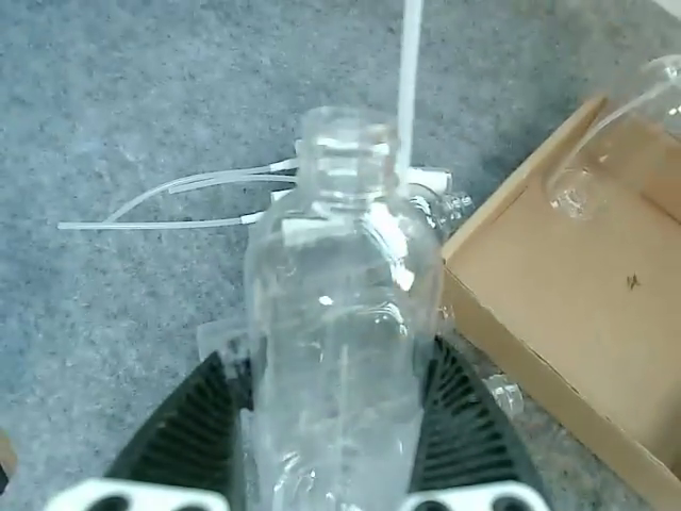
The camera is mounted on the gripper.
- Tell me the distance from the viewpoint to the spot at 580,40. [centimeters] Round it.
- 34 centimeters
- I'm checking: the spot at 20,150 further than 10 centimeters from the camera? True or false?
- true
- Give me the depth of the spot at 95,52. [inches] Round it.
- 11 inches
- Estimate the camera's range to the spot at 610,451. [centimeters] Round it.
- 21 centimeters
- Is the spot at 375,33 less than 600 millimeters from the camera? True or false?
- true
